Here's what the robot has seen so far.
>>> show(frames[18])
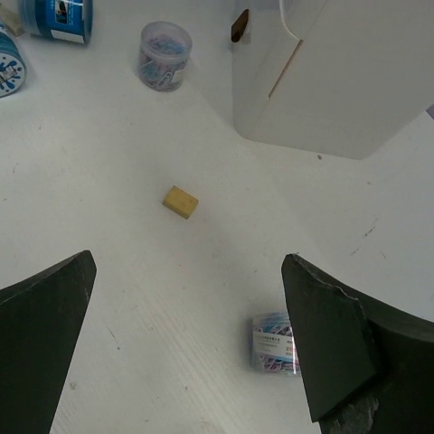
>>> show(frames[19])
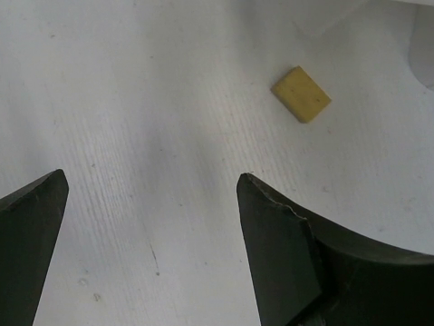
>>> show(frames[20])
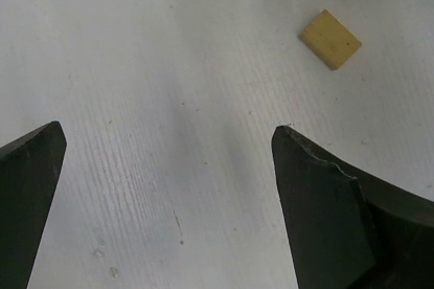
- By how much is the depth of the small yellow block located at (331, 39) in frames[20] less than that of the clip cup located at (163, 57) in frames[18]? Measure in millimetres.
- 142 millimeters.
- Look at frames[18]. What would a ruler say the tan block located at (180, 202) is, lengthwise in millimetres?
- 35 millimeters.
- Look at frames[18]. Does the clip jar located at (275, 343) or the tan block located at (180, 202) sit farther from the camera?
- The tan block.
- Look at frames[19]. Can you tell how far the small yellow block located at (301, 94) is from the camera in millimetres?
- 230 millimeters.
